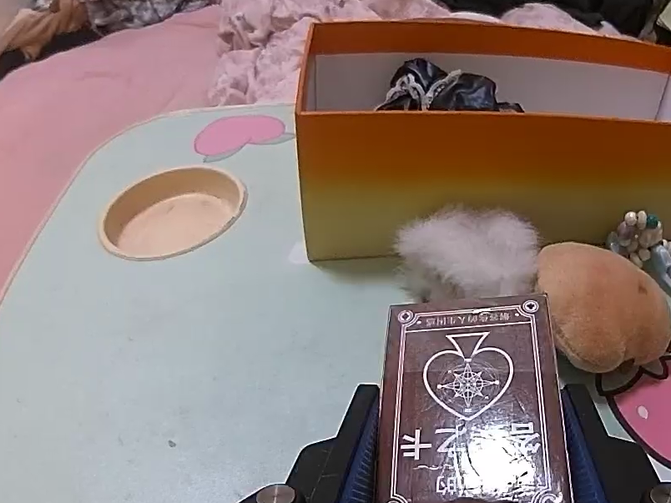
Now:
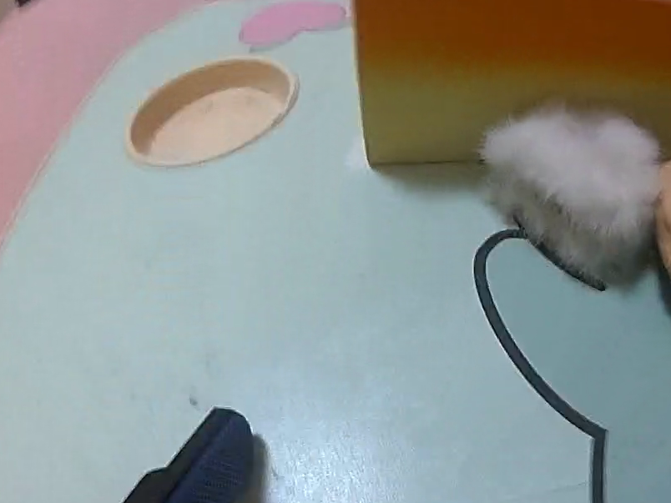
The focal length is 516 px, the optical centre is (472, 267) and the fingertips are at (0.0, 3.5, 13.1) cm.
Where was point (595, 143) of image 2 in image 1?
[484, 236]
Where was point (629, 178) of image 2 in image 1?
[510, 262]
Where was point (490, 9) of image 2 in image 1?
[404, 134]
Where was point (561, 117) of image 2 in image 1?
[458, 216]
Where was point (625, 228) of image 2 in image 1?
[506, 301]
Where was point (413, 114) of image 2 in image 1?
[344, 219]
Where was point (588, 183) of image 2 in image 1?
[476, 267]
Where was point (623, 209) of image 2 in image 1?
[504, 286]
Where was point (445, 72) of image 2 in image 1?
[365, 186]
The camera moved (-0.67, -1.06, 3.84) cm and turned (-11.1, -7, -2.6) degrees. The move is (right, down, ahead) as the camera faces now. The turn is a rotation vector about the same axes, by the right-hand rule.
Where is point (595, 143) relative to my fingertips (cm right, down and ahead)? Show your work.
Match in image 1: (484, 236)
Lens distortion: too large to triangulate
Depth ≈ 14.2 cm
Right of the camera ≈ 3.5 cm
Down from the camera ≈ -3.6 cm
Offset = (right, down, depth) - fingertips = (3.5, -3.6, 14.2) - (0.0, 3.5, 13.1) = (3.5, -7.1, 1.1) cm
Would closing now pinch that exact spot? no
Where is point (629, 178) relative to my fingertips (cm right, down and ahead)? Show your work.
Match in image 1: (510, 262)
Lens distortion: too large to triangulate
Depth ≈ 13.5 cm
Right of the camera ≈ 4.3 cm
Down from the camera ≈ -2.5 cm
Offset = (right, down, depth) - fingertips = (4.3, -2.5, 13.5) - (0.0, 3.5, 13.1) = (4.3, -6.0, 0.4) cm
Would closing now pinch that exact spot? no
